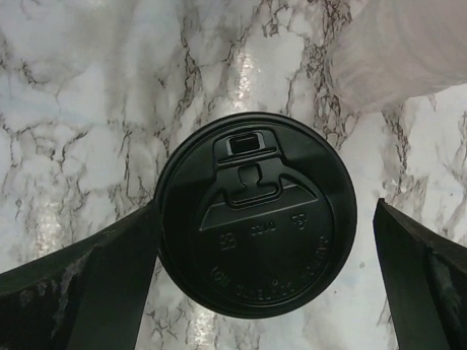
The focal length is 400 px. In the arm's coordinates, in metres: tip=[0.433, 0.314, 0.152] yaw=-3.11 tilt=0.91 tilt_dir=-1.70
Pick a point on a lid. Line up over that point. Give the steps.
Lid: pixel (255, 198)
Spot straight below the gripper: (259, 212)
Gap right in the picture ≈ -0.002 m
Gap up in the picture ≈ 0.006 m
Picture right, in the arm's axes = (cos(yaw), sin(yaw)) = (cos(-3.11), sin(-3.11)) = (-1.000, -0.032)
Picture up, in the arm's axes = (-sin(yaw), cos(yaw)) = (0.032, -1.000)
Move = gap right * picture right + gap up * picture up = -0.002 * (-1.000, -0.032) + 0.006 * (0.032, -1.000) = (0.002, -0.006) m
New position = tip + move = (0.433, 0.314) + (0.002, -0.006) = (0.435, 0.308) m
Distance to move = sqrt(0.002^2 + (-0.006)^2) = 0.006 m
Lined up to begin with (within 0.02 m)? 0.006 < 0.02, so yes
